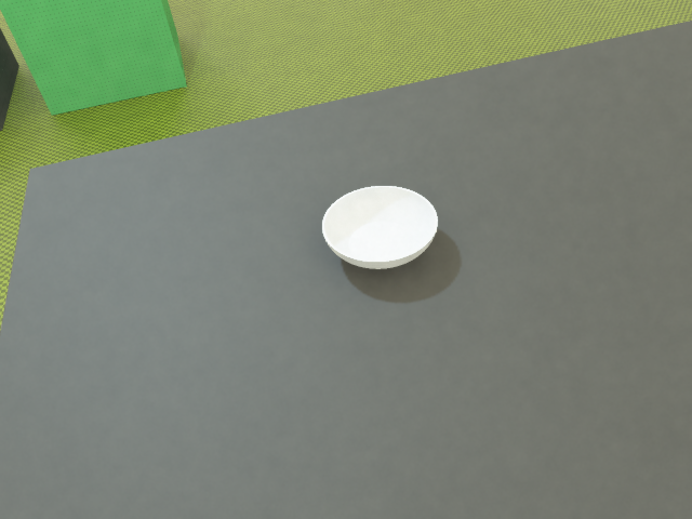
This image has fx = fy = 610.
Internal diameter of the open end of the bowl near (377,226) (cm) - 8.6 centimeters
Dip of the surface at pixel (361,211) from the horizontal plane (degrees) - 44°
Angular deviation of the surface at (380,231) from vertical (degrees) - 90°
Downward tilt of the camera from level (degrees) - 44°
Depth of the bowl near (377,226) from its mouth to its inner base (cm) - 2.2 centimeters
